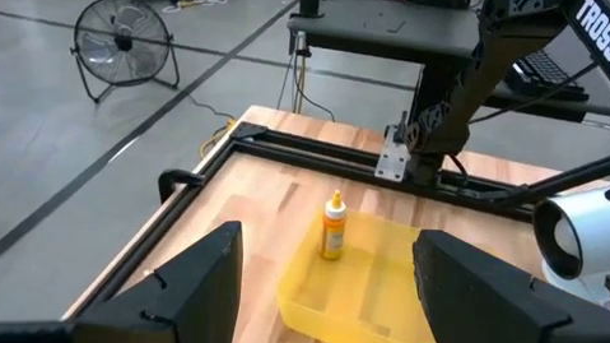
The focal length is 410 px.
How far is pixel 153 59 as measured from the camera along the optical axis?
2.74 meters

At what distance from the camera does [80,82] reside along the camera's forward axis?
110.69 inches

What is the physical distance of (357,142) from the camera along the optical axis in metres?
0.86

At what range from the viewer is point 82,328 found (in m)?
0.04

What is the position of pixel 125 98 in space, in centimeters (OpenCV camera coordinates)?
(-117.4, -47.4, 265.6)

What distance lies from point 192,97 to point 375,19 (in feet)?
6.27

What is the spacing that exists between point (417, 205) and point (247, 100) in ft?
7.02

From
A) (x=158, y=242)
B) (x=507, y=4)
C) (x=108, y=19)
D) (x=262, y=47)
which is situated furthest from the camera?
(x=262, y=47)

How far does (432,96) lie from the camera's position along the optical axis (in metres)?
1.01

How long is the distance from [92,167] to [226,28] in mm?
2084

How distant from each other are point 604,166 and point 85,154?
225.3 centimetres

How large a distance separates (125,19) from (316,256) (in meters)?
2.54

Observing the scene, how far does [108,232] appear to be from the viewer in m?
1.76

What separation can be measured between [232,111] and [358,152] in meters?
1.91

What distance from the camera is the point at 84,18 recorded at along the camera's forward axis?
247.8 centimetres

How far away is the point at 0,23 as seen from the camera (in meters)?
3.54

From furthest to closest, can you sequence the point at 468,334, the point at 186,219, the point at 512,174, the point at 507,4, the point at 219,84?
the point at 219,84, the point at 512,174, the point at 186,219, the point at 507,4, the point at 468,334

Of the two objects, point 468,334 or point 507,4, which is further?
point 507,4

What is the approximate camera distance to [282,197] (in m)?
0.72

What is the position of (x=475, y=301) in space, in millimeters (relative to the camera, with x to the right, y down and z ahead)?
(32, 24, 78)

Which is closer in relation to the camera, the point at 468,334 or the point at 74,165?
the point at 468,334

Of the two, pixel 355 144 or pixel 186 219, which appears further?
pixel 355 144

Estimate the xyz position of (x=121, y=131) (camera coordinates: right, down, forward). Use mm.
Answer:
(-1067, -230, 2366)
